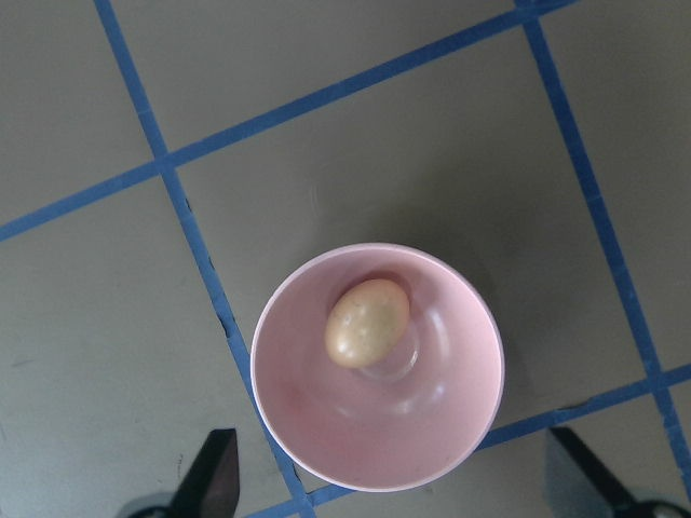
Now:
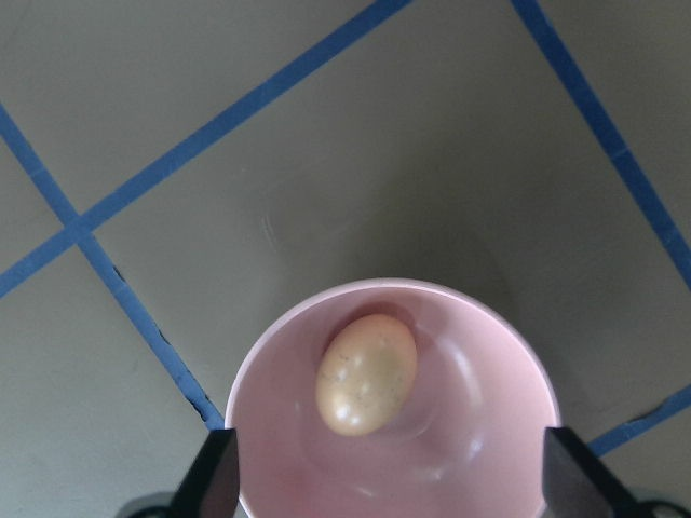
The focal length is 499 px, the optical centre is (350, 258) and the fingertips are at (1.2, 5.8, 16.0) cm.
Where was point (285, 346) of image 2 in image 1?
[309, 286]
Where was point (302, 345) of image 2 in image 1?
[323, 289]
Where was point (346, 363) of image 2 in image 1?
[355, 309]
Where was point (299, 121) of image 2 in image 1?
[357, 118]
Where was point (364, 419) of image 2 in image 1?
[358, 355]
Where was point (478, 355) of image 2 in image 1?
[455, 326]
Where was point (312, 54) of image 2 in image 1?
[379, 70]
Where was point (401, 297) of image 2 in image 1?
[406, 269]
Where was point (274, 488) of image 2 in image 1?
[278, 393]
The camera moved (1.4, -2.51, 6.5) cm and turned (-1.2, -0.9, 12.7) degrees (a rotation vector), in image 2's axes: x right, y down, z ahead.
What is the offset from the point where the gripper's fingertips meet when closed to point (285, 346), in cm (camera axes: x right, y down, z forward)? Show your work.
In image 1: (309, 286)
Lens distortion: small
Without the rotation = (309, 286) rotated by (1.2, 0.9, -12.7) degrees = (323, 283)
Parallax in y = 283 - 346 = -63 px
Pixels from centre = 283 - 258 = 25 px
Depth = (focal length * move down - pixels from centre * move ahead) / parallax = (499 * (-2.51) - 25 * 6.5) / (-63) = (-1252.49 - 162.5) / (-63) = -1414.99 / (-63) = 22.5 cm
Right of the camera = (x - centre x) * depth / focal length = (285 - 350) * 22.5 / 499 = -2.9 cm
Down from the camera = (y - centre y) * depth / focal length = (346 - 258) * 22.5 / 499 = 4.0 cm
From the fingertips = (right, down, depth) - fingertips = (-2.9, 4.0, 22.5) - (1.2, 5.8, 16.0) = (-4.1, -1.8, 6.5) cm
Would closing now pinch that exact spot? no
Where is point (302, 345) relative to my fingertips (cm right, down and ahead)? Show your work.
In image 1: (323, 289)
Lens distortion: small
Without the rotation = (323, 289) rotated by (1.2, 0.9, -12.7) degrees = (337, 283)
Parallax in y = 283 - 345 = -62 px
Pixels from centre = 283 - 258 = 25 px
Depth = (focal length * move down - pixels from centre * move ahead) / parallax = (499 * (-2.51) - 25 * 6.5) / (-62) = (-1252.49 - 162.5) / (-62) = -1414.99 / (-62) = 22.8 cm
Right of the camera = (x - centre x) * depth / focal length = (302 - 350) * 22.8 / 499 = -2.2 cm
Down from the camera = (y - centre y) * depth / focal length = (345 - 258) * 22.8 / 499 = 4.0 cm
From the fingertips = (right, down, depth) - fingertips = (-2.2, 4.0, 22.8) - (1.2, 5.8, 16.0) = (-3.4, -1.8, 6.8) cm
Would closing now pinch that exact spot? no
